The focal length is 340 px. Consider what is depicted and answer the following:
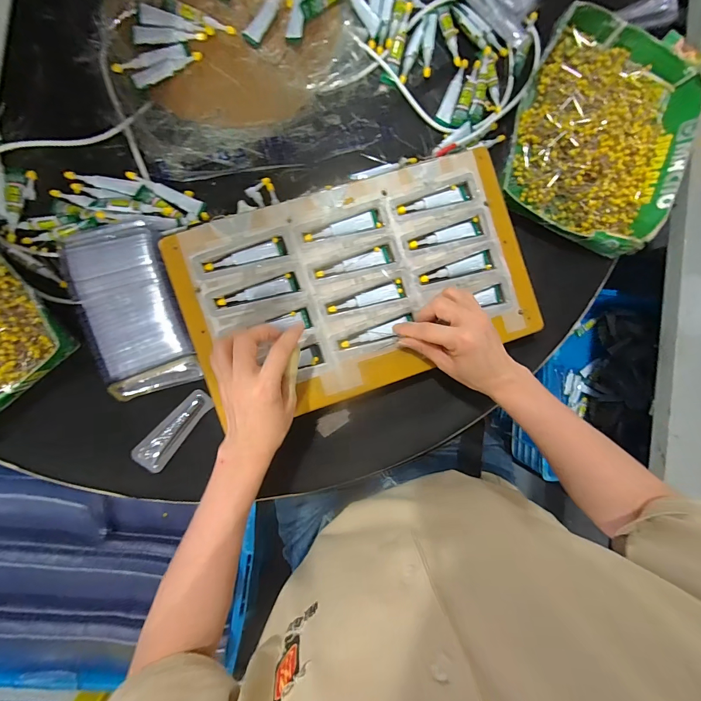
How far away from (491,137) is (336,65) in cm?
21.2

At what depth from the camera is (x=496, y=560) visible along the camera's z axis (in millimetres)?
223

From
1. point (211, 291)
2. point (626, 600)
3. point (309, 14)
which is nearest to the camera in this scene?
point (626, 600)

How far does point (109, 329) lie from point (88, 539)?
0.375 m

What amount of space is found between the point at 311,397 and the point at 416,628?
224 millimetres

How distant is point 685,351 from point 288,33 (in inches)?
27.94

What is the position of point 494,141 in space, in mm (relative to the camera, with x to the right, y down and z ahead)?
(181, -262, 426)

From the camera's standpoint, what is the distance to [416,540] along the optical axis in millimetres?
244

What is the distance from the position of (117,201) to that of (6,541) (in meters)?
0.515

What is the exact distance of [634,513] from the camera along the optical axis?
306mm

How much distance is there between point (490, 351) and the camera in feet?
1.087

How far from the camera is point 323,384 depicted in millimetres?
372

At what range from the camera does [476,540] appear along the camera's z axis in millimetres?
247

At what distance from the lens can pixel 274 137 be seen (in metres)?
0.404

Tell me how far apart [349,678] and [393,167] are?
1.464ft

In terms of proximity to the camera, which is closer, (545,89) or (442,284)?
(442,284)

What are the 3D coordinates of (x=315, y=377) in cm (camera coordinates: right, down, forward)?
(-3.8, 3.0, 37.2)

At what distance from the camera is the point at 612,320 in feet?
2.460

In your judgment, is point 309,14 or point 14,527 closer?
point 309,14

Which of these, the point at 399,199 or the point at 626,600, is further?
the point at 399,199

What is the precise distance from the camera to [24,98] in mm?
369

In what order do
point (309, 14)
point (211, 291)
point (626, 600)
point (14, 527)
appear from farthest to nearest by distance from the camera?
point (14, 527)
point (309, 14)
point (211, 291)
point (626, 600)

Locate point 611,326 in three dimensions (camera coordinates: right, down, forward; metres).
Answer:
(0.578, -0.053, 0.755)
